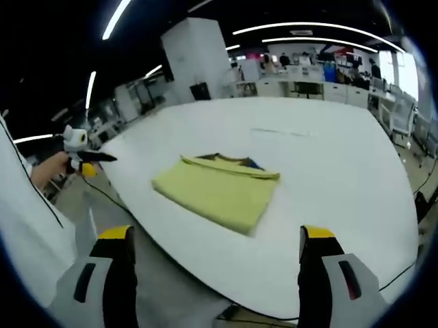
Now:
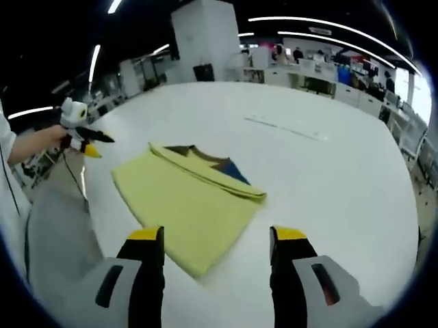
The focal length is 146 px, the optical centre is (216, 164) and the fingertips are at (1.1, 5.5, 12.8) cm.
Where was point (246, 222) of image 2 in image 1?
[270, 194]
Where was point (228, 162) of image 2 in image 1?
[248, 160]
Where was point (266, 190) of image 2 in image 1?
[279, 172]
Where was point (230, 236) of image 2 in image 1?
[261, 205]
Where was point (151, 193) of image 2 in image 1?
[195, 189]
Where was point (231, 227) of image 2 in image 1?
[261, 198]
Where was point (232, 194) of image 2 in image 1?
[257, 178]
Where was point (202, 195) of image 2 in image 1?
[236, 183]
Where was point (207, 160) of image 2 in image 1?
[231, 161]
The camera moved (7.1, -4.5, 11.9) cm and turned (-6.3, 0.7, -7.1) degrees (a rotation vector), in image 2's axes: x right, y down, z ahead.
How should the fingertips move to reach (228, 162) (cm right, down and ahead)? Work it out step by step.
Same point in image 1: (248, 160)
Lens distortion: small
With the camera's turn undone = (248, 160) rotated by (6.3, -0.7, 7.1) degrees = (248, 148)
Parallax in x = 248 - 228 = 20 px
Pixels from centre = 248 - 216 = 32 px
Depth = (focal length × move right - pixels from centre × move ahead) / parallax = (146 × 7.1 - 32 × 11.9) / 20 = (1036.6 - 380.8) / 20 = 655.8 / 20 = 32.8 cm
Right of the camera ≈ 2.7 cm
Down from the camera ≈ -0.3 cm
From the fingertips = (right, down, depth) - fingertips = (2.7, -0.3, 32.8) - (1.1, 5.5, 12.8) = (1.6, -5.8, 20.0) cm
Would closing now pinch that exact spot? no
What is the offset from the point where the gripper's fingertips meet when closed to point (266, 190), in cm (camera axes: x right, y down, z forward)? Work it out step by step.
Same point in image 1: (279, 172)
Lens distortion: small
With the camera's turn undone = (279, 172) rotated by (6.3, -0.7, 7.1) degrees = (276, 164)
Parallax in y = 164 - 190 = -26 px
Pixels from centre = 164 - 164 = 0 px
Depth = (focal length × move down - pixels from centre × move ahead) / parallax = (146 × (-4.5) - 0 × 11.9) / (-26) = (-657 - 0) / (-26) = -657 / (-26) = 25.3 cm
Right of the camera ≈ 9.1 cm
Down from the camera ≈ 4.8 cm
From the fingertips = (right, down, depth) - fingertips = (9.1, 4.8, 25.3) - (1.1, 5.5, 12.8) = (8.0, -0.7, 12.5) cm
Would closing now pinch that exact spot? no
